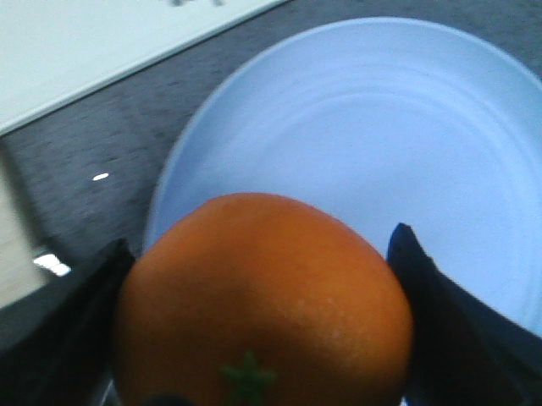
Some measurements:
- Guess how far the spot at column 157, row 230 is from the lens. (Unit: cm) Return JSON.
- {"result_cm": 19.9}
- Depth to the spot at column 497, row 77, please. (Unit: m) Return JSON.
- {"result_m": 0.223}
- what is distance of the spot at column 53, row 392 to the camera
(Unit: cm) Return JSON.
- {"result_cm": 7.2}
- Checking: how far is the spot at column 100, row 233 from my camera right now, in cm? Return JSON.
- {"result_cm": 21.6}
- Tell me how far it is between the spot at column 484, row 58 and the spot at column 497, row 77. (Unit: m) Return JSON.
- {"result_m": 0.012}
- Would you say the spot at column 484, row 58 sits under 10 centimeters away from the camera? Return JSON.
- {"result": false}
